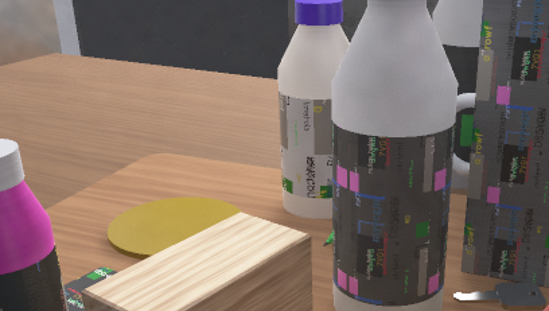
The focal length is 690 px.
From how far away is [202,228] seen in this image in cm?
44.9

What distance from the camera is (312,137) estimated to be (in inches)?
17.51

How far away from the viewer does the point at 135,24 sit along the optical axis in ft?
6.707

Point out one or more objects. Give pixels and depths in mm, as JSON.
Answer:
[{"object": "bottle", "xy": [310, 105], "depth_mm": 438}, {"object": "key", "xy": [509, 296], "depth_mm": 354}]

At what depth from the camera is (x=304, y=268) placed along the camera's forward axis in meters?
0.326
